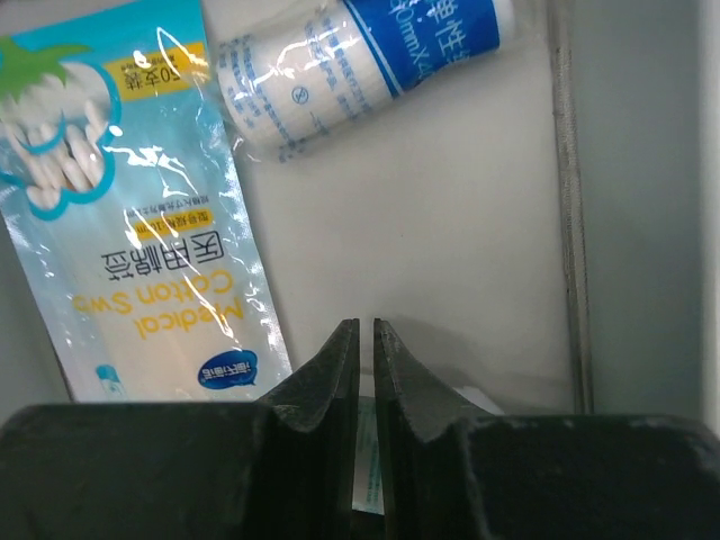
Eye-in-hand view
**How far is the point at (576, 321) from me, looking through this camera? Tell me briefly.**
0.157 metres.

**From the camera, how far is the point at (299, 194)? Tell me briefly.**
0.158 metres or so.

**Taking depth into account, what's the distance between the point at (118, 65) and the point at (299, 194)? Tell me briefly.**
Around 0.072 metres, point to point.

